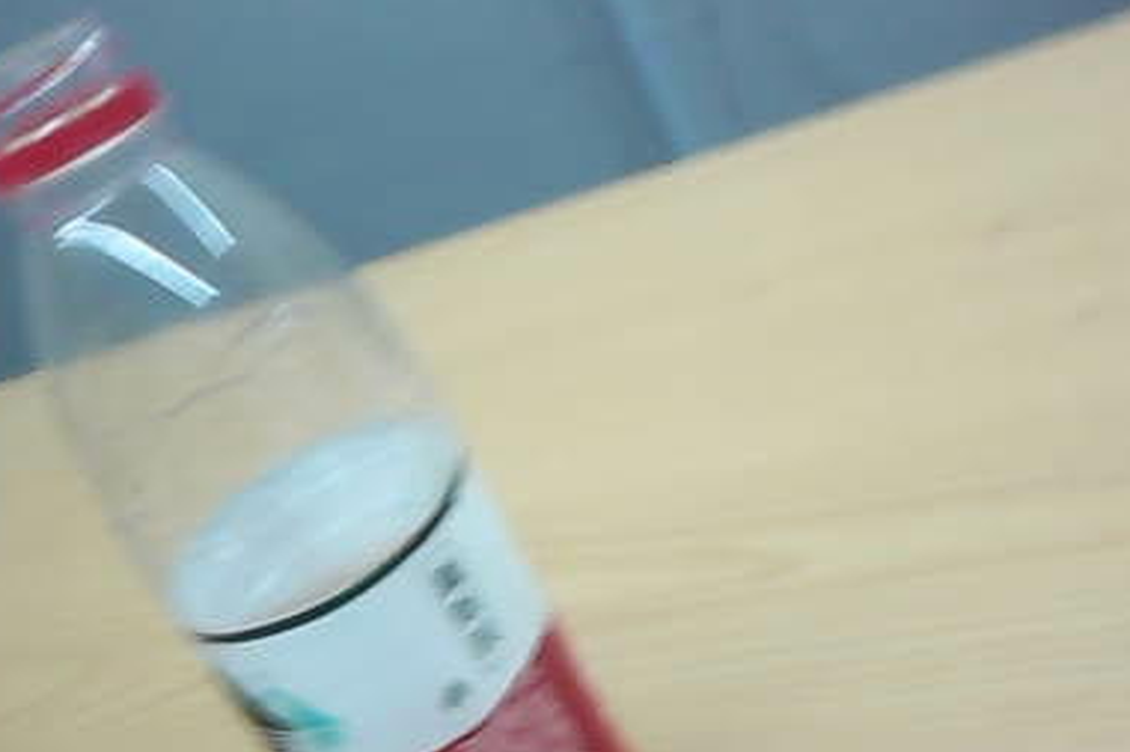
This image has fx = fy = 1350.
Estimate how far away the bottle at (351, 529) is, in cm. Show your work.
Physical span ≈ 5.8 cm
Endpoints: (184, 632), (468, 458)
Span in the image = √((468 - 184)² + (632 - 458)²) = 333 px
Distance from the camera = focal length × physical span / span in the image = 1350 × 5.8 / 333 = 23.5 cm
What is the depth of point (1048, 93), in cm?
58.9
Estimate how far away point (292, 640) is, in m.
0.23
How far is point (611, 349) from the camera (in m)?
0.57
